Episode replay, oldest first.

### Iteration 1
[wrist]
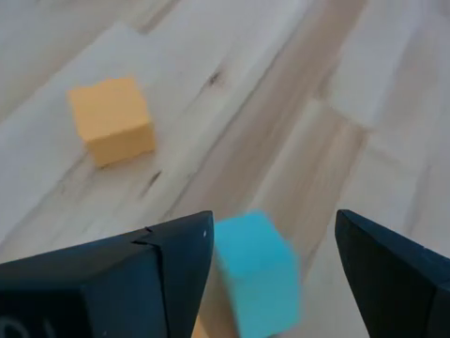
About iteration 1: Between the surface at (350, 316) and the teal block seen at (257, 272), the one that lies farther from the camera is the surface at (350, 316).

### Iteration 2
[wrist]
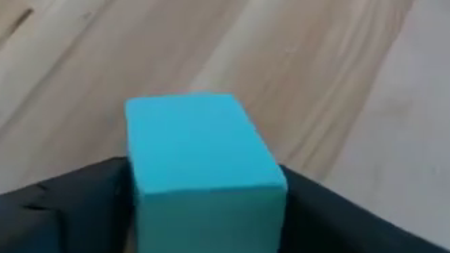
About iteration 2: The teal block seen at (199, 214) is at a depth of 0.09 m.
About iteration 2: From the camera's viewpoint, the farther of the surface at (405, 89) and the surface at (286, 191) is the surface at (405, 89).
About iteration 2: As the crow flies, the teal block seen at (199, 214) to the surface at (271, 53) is 0.06 m.
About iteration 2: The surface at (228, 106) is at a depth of 0.11 m.
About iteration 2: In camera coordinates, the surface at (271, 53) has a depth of 0.13 m.
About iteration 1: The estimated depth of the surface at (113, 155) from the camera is 0.16 m.
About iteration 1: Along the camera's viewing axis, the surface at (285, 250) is 0.13 m out.
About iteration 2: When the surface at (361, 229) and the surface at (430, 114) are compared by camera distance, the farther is the surface at (430, 114).
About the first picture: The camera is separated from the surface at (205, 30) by 0.21 m.
